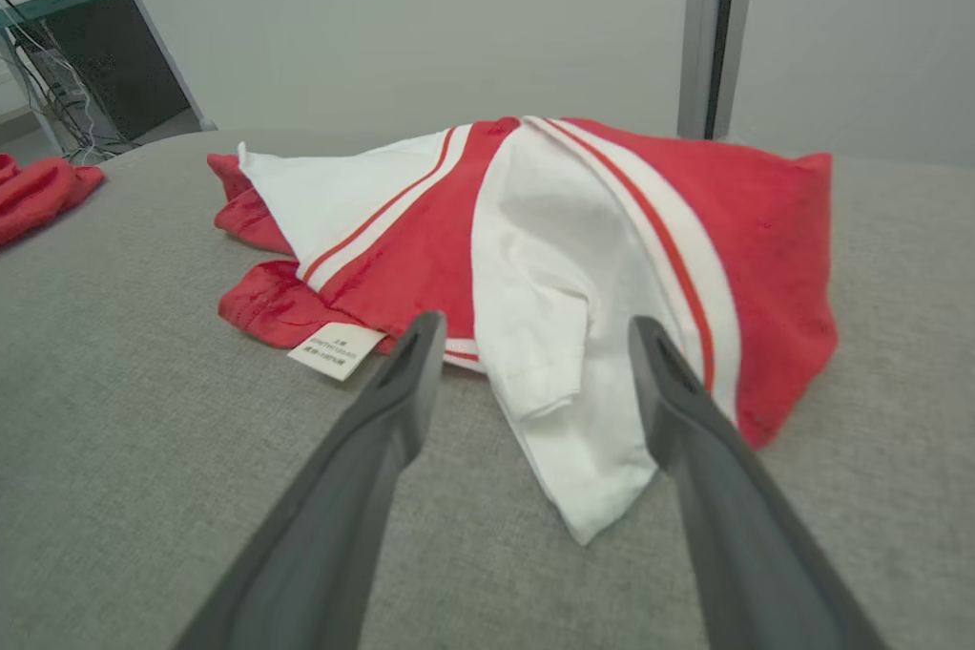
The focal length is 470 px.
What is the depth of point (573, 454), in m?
0.143
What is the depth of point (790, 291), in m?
0.141
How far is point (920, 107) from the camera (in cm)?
48.9
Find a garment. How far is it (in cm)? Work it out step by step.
Pixel: (545, 226)
Edges: (521, 120), (533, 470)
Span in pixels = sqrt((533 - 521)^2 + (470 - 120)^2) = 350 px
Physical span: about 12.6 cm
Depth = focal length * physical span / span in pixels = 470 * 12.6 / 350 = 16.9 cm
